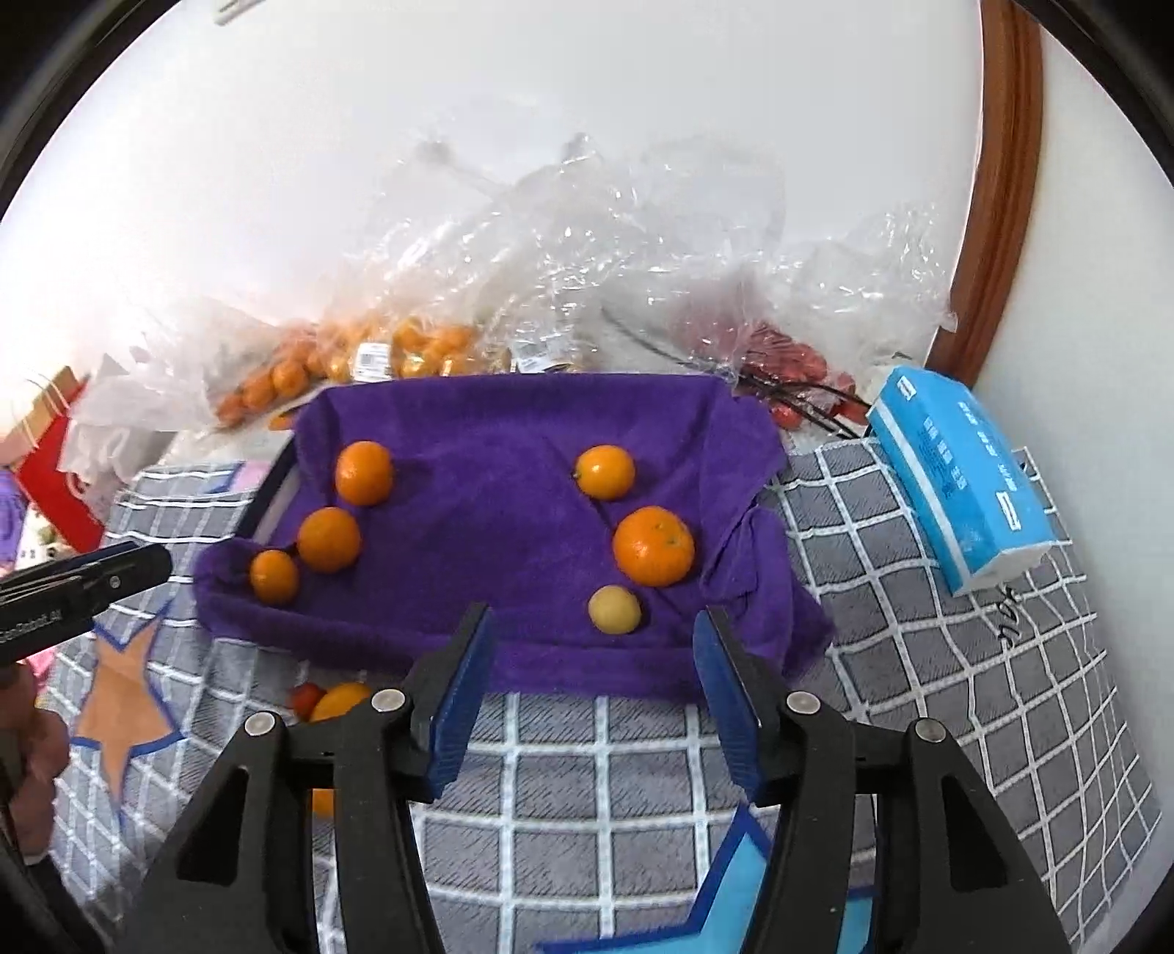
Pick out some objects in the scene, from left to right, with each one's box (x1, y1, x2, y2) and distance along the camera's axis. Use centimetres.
- purple towel: [195, 374, 831, 701], 27.8 cm
- orange fruit: [216, 392, 246, 429], 34.8 cm
- orange fruit: [240, 368, 276, 412], 36.5 cm
- orange fruit: [249, 550, 299, 606], 21.6 cm
- orange fruit: [271, 360, 309, 401], 37.8 cm
- small red fruit: [289, 682, 326, 722], 17.8 cm
- orange fruit: [296, 507, 362, 574], 23.1 cm
- orange fruit: [305, 347, 328, 379], 39.7 cm
- orange fruit: [309, 682, 371, 818], 17.3 cm
- orange fruit: [326, 352, 351, 384], 38.2 cm
- orange fruit: [335, 440, 394, 506], 25.9 cm
- clear plastic bag: [335, 136, 783, 371], 31.6 cm
- orange fruit: [391, 318, 430, 354], 36.5 cm
- orange fruit: [573, 445, 635, 500], 26.0 cm
- orange fruit: [613, 506, 695, 587], 22.2 cm
- small red fruit: [770, 402, 804, 431], 31.8 cm
- blue tissue pack: [869, 367, 1056, 595], 25.1 cm

